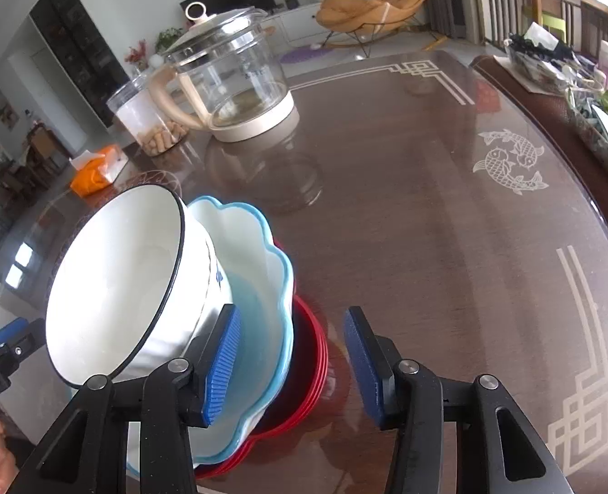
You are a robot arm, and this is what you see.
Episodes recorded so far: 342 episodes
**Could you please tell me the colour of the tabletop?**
Dark brown

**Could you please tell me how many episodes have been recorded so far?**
So far, 342 episodes have been recorded.

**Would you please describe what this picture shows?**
A gripper with two fingers is over a glossy table that holds a stack of bowls, a glass kettle and a jar, with a living area in the background.

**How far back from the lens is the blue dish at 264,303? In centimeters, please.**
approximately 12.5 cm

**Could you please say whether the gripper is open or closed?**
It is open

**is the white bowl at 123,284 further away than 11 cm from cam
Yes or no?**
yes

